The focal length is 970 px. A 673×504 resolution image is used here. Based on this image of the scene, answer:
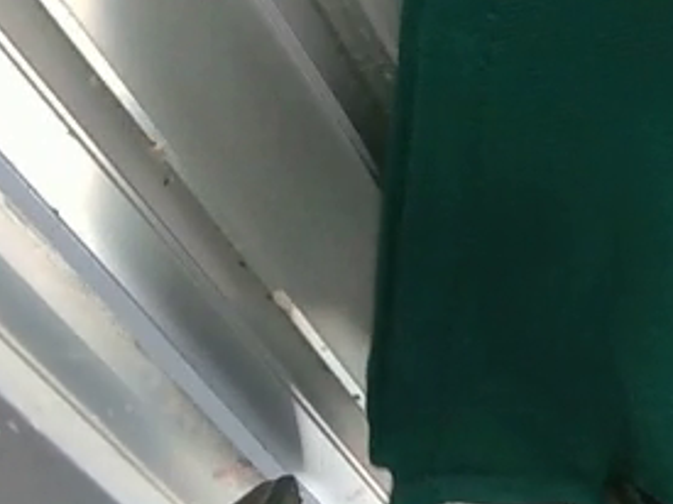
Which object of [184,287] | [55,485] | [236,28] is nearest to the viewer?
[236,28]

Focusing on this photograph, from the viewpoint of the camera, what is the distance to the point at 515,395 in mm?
133

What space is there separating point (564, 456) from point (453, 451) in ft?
0.054

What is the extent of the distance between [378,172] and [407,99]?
10mm

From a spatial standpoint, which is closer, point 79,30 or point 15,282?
point 79,30

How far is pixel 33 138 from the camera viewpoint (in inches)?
4.86

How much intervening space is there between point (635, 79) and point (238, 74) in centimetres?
4.5

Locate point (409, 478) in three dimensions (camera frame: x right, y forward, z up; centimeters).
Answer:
(1.1, 14.1, -3.4)

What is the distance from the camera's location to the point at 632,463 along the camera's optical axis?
0.138 metres

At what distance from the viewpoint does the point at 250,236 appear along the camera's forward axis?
12.7 cm

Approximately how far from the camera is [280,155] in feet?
0.394

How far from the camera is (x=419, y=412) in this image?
0.135 metres

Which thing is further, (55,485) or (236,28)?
(55,485)

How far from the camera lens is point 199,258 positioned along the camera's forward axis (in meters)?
0.130

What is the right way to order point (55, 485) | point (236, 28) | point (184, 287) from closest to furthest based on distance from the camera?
point (236, 28)
point (184, 287)
point (55, 485)

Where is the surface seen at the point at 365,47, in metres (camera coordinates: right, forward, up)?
(0.004, 0.111, 0.022)

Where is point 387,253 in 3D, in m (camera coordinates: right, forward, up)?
(0.007, 0.124, 0.000)

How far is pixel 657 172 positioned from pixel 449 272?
0.095ft

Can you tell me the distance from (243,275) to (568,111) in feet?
0.155

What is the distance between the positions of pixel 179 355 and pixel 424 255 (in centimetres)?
4.0

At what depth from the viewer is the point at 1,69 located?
119mm

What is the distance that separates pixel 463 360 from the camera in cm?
13.1
